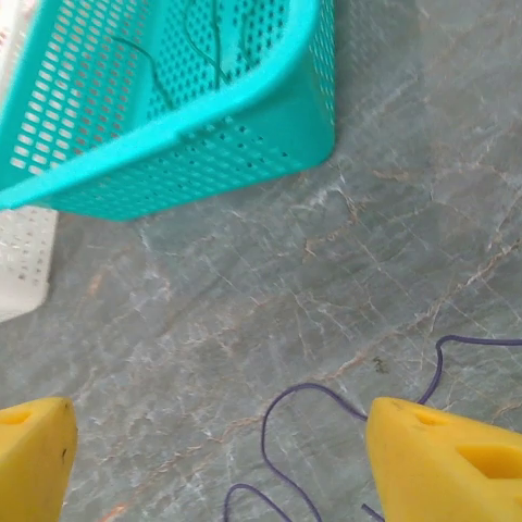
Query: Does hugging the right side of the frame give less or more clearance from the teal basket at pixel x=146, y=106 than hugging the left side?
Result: more
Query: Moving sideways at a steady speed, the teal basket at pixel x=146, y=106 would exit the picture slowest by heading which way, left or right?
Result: right
